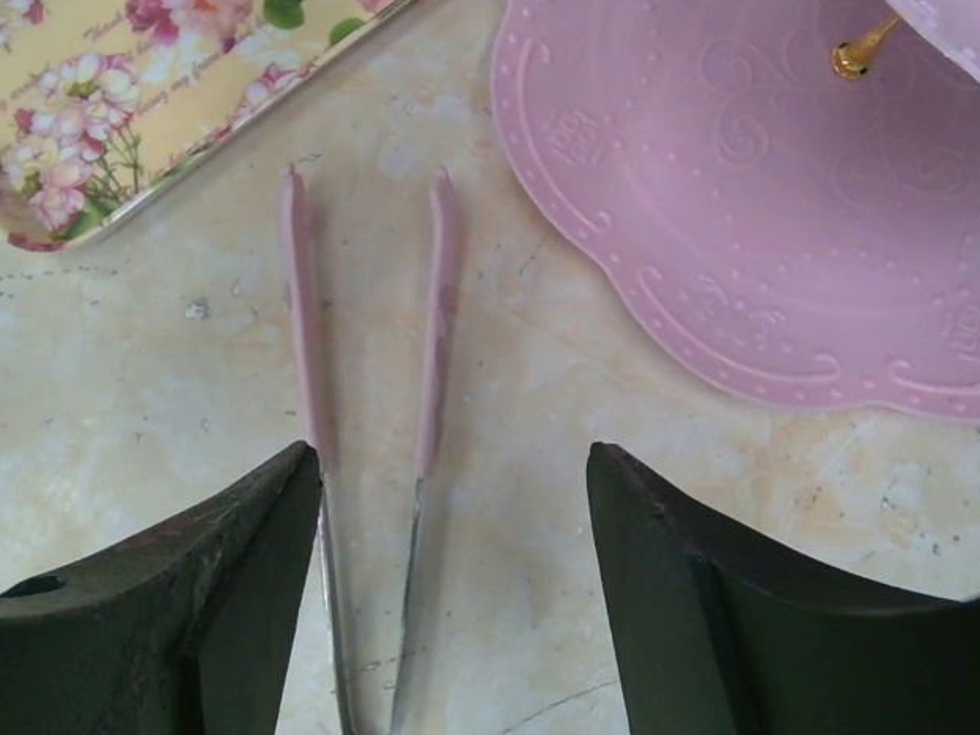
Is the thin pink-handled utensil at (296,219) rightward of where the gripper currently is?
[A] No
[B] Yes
[A] No
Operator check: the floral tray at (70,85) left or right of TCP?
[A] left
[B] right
[A] left
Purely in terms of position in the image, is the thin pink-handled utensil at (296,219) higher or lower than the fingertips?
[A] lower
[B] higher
[B] higher
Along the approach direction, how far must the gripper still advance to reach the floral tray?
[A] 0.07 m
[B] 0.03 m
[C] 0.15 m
[C] 0.15 m
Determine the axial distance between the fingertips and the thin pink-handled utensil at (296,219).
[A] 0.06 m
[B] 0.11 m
[B] 0.11 m
